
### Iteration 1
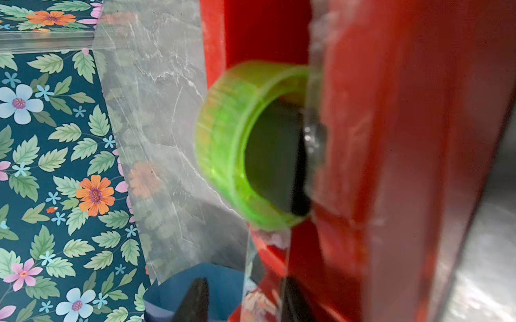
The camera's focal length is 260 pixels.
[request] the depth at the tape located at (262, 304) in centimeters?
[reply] 9.9 cm.
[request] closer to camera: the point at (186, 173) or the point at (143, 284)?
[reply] The point at (186, 173).

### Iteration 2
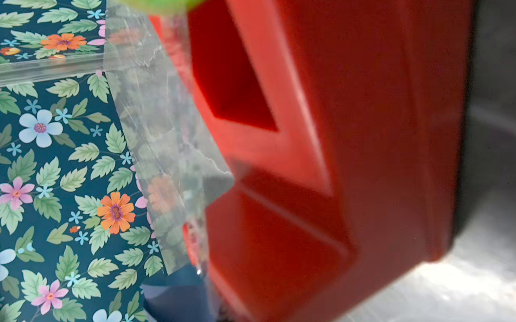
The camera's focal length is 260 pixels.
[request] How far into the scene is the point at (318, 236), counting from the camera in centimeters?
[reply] 6.7 cm.

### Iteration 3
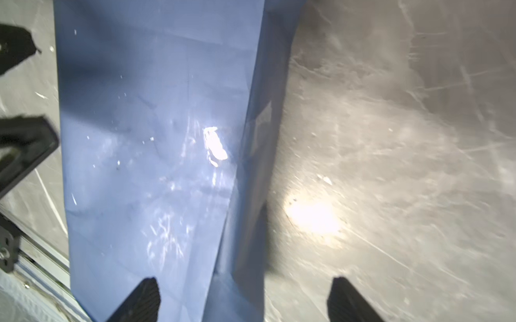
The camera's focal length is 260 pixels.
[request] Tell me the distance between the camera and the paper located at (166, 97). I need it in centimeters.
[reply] 13.0 cm.
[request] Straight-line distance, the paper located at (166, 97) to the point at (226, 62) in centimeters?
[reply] 3.7 cm.
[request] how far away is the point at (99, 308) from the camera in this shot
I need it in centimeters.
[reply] 19.0 cm.
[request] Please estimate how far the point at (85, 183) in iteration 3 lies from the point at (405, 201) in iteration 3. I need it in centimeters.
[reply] 21.5 cm.
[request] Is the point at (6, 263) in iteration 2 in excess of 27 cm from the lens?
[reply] Yep.

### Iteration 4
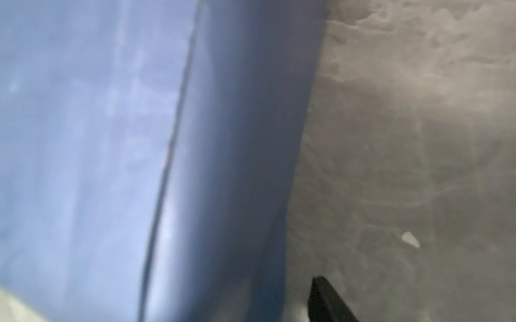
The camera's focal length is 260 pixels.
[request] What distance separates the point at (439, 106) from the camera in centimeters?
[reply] 9.2 cm.
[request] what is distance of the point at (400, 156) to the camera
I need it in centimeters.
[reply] 9.8 cm.

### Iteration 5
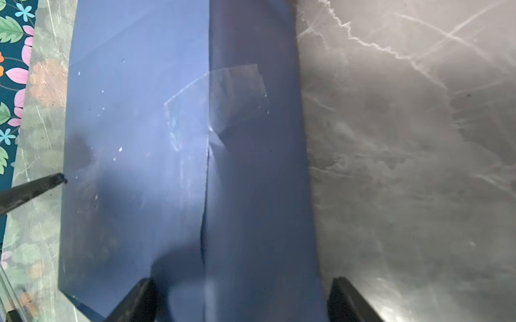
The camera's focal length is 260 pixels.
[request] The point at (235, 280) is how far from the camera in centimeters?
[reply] 8.8 cm.
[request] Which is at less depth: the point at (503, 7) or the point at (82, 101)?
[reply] The point at (503, 7).
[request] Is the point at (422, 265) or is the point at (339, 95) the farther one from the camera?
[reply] The point at (339, 95).
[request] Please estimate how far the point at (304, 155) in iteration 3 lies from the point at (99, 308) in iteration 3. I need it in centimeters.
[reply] 18.2 cm.

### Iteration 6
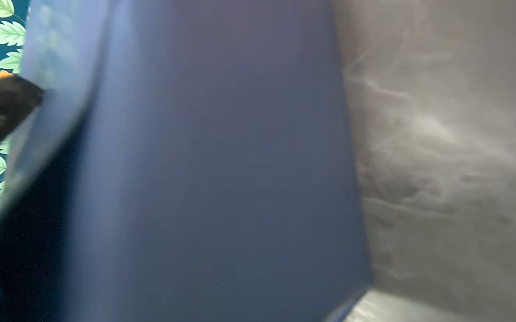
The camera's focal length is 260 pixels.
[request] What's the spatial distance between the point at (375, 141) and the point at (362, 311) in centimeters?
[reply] 4.9 cm.
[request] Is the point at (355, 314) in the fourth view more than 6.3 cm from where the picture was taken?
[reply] Yep.
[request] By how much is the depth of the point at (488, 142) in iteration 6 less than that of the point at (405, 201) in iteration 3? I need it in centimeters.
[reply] 12.0 cm.
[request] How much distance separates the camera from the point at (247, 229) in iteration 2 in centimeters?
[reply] 7.6 cm.
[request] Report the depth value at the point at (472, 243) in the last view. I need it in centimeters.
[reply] 7.0 cm.
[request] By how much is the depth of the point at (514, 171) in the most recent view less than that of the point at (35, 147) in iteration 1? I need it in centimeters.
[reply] 55.0 cm.
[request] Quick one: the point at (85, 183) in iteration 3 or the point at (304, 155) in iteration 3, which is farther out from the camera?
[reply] The point at (304, 155) in iteration 3.
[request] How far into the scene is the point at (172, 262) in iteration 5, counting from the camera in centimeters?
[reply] 9.1 cm.
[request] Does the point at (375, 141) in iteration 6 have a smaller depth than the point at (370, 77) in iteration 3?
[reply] Yep.
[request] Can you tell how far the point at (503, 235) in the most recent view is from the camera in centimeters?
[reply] 6.6 cm.
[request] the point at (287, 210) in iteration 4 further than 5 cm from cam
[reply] Yep.
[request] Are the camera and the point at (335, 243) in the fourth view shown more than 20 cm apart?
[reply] Nope.
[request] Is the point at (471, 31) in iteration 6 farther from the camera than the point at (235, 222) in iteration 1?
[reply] Nope.
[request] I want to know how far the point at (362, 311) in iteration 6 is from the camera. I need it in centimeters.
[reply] 8.6 cm.
